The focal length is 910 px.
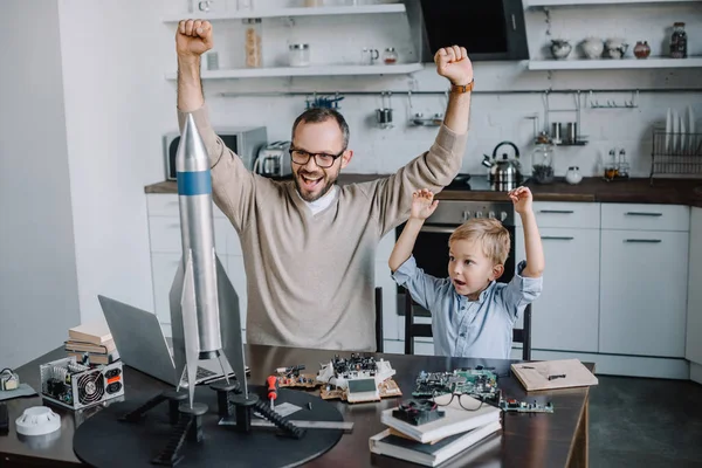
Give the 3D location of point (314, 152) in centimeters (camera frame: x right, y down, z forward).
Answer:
(-11, -24, 266)

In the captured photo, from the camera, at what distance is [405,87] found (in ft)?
17.1

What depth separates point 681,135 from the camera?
4762 mm

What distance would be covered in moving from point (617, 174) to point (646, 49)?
670 mm

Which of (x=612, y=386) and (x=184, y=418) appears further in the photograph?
(x=612, y=386)

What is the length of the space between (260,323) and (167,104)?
299cm

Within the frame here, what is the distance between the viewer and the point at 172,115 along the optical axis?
5430 mm

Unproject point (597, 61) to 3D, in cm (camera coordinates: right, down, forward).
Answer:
(127, -89, 466)

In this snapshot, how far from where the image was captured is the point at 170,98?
545 cm

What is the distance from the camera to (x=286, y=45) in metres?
5.34

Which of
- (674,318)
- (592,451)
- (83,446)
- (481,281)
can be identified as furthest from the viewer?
(674,318)

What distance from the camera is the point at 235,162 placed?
108 inches

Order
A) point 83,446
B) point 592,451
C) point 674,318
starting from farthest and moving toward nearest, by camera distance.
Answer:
point 674,318 → point 592,451 → point 83,446

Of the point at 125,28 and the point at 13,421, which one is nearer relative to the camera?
the point at 13,421

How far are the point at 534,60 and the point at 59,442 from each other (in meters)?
3.63

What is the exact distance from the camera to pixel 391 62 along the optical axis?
16.6 ft

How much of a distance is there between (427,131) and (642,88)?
119 centimetres

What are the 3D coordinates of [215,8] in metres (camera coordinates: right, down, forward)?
(-0.79, -1.32, 5.31)

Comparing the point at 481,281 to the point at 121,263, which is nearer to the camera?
the point at 481,281

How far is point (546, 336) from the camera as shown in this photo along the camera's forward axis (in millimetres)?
4660

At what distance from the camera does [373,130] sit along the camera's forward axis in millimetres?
5289

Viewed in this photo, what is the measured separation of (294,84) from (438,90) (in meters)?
0.86

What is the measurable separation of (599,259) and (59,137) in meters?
2.77
